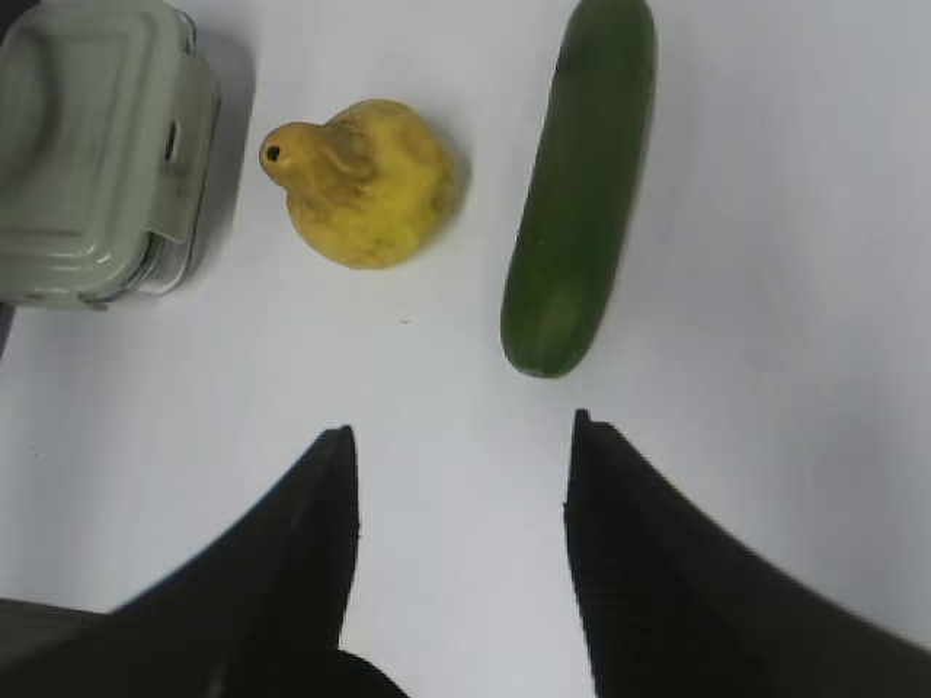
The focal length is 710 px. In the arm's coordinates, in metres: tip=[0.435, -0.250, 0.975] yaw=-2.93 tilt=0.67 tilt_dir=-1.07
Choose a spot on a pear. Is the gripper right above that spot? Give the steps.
Pear: at (371, 181)
Where the gripper would land: (555, 473)
Offset right in the picture ≈ -0.064 m
Offset up in the picture ≈ 0.114 m
Picture right, in the arm's axes = (cos(yaw), sin(yaw)) = (cos(-2.93), sin(-2.93)) = (-0.978, -0.210)
Picture up, in the arm's axes = (-sin(yaw), cos(yaw)) = (0.210, -0.978)
Move = offset right × picture right + offset up × picture up = -0.064 × (-0.978, -0.210) + 0.114 × (0.210, -0.978) = (0.087, -0.098) m
New position = tip + move = (0.435, -0.250) + (0.087, -0.098) = (0.522, -0.348) m
Distance to move = √(0.087² + (-0.098)²) = 0.131 m
Lined up (within 0.02 m)? 0.131 ≥ 0.02, so no
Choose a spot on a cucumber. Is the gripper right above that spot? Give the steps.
Cucumber: at (578, 181)
Where the gripper would land: (555, 473)
Offset right in the picture ≈ 0.016 m
Offset up in the picture ≈ 0.114 m
Picture right, in the arm's axes = (cos(yaw), sin(yaw)) = (cos(-2.93), sin(-2.93)) = (-0.978, -0.210)
Picture up, in the arm's axes = (-sin(yaw), cos(yaw)) = (0.210, -0.978)
Move = offset right × picture right + offset up × picture up = 0.016 × (-0.978, -0.210) + 0.114 × (0.210, -0.978) = (0.008, -0.115) m
New position = tip + move = (0.435, -0.250) + (0.008, -0.115) = (0.443, -0.365) m
Distance to move = √(0.008² + (-0.115)²) = 0.115 m
Lined up (within 0.02 m)? 0.115 ≥ 0.02, so no
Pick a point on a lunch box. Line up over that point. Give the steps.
Lunch box: at (95, 153)
Where the gripper would land: (555, 473)
Offset right in the picture ≈ -0.191 m
Offset up in the picture ≈ 0.140 m
Picture right, in the arm's axes = (cos(yaw), sin(yaw)) = (cos(-2.93), sin(-2.93)) = (-0.978, -0.210)
Picture up, in the arm's axes = (-sin(yaw), cos(yaw)) = (0.210, -0.978)
Move = offset right × picture right + offset up × picture up = -0.191 × (-0.978, -0.210) + 0.140 × (0.210, -0.978) = (0.216, -0.097) m
New position = tip + move = (0.435, -0.250) + (0.216, -0.097) = (0.651, -0.347) m
Distance to move = √(0.216² + (-0.097)²) = 0.237 m
Lined up before the move (within 0.02 m)? 0.237 ≥ 0.02, so no
